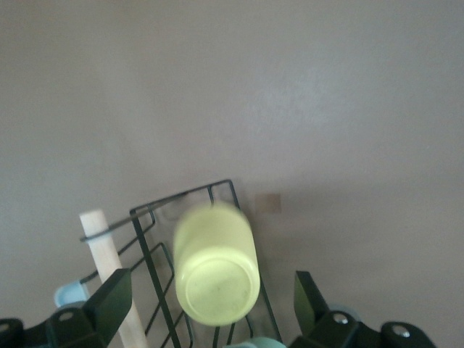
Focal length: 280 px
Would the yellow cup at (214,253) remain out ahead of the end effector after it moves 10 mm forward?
Yep
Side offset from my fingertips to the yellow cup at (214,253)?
Roughly 2 mm to the left for the yellow cup at (214,253).
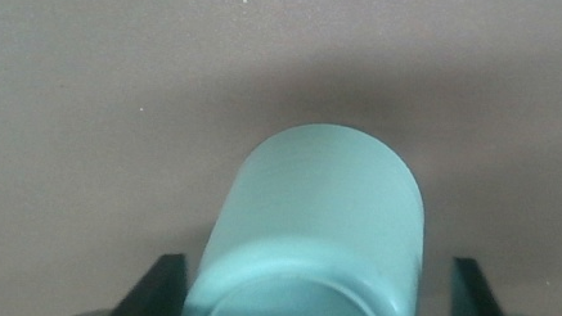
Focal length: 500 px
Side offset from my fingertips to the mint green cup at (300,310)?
Roughly 2 mm to the left for the mint green cup at (300,310).
